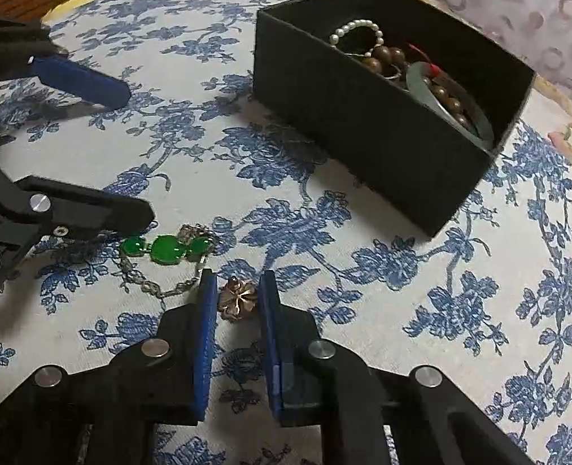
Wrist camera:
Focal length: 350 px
Query: which is deeper the black box at (375, 130) or point (173, 61)
Result: When the black box at (375, 130) and point (173, 61) are compared by camera distance, the farther is point (173, 61).
Query: which is deeper point (288, 414) or the bronze flower brooch at (237, 296)
Result: When point (288, 414) and the bronze flower brooch at (237, 296) are compared by camera distance, the farther is the bronze flower brooch at (237, 296).
Query: which is deeper point (339, 236) or point (447, 170)
Result: When point (339, 236) and point (447, 170) are compared by camera distance, the farther is point (339, 236).
Query: which is deeper point (153, 398) or point (505, 87)
Result: When point (153, 398) and point (505, 87) are compared by camera distance, the farther is point (505, 87).
Query: In the actual world, point (447, 170) is how far from the black box at (375, 130)? Roughly is fine.
Result: Straight-line distance, point (447, 170) to the black box at (375, 130): 35 mm.
